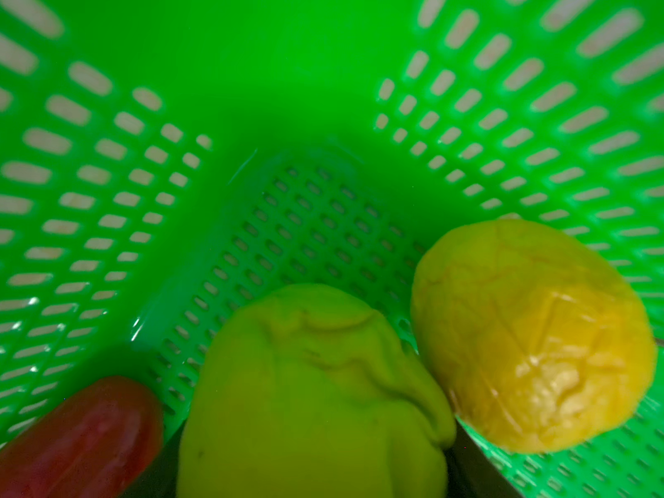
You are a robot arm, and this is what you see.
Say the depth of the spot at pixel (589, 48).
6.5 cm
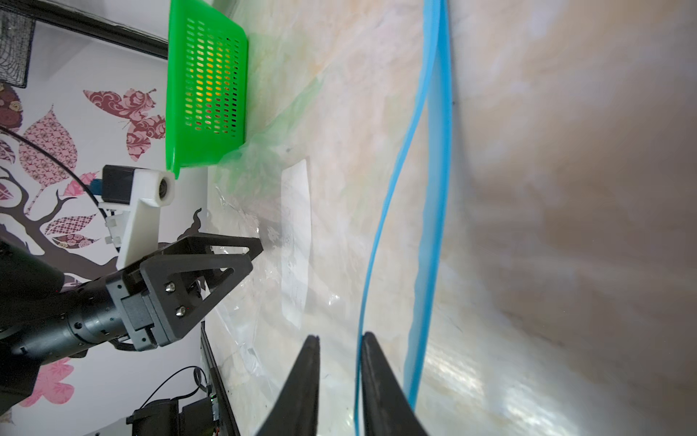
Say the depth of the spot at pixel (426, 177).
12.5 cm
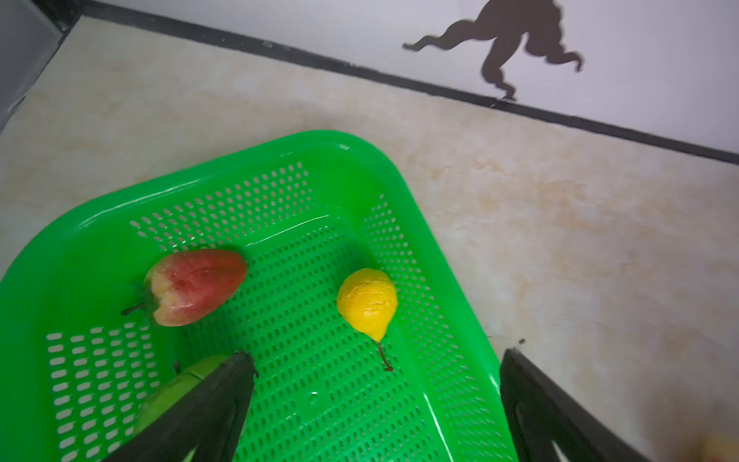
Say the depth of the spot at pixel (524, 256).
31.3 cm
